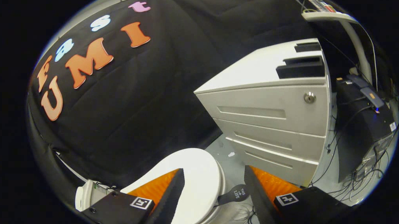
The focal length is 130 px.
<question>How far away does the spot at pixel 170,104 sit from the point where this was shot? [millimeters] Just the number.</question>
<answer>1150</answer>
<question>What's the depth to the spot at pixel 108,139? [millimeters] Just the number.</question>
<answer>930</answer>
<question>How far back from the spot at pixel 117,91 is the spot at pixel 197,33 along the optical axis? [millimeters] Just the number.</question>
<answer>192</answer>
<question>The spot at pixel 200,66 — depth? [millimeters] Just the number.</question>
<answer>1191</answer>
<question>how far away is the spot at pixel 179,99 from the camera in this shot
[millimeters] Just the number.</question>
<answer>1179</answer>
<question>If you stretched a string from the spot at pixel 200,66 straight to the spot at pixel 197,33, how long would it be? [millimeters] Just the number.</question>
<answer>414</answer>
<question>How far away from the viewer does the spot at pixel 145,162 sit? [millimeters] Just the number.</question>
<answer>1158</answer>
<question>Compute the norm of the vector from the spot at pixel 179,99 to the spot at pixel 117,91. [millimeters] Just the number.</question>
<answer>572</answer>
